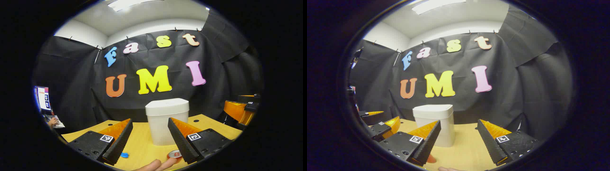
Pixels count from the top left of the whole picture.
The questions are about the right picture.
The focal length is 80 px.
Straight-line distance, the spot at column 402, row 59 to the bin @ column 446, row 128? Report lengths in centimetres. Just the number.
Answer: 141.2
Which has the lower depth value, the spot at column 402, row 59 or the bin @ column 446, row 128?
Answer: bin @ column 446, row 128
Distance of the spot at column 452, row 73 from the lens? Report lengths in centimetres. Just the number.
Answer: 80.9
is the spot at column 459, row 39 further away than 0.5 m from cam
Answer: Yes
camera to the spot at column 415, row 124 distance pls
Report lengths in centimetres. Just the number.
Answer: 69.3
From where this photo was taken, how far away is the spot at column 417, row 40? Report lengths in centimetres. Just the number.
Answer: 137.9
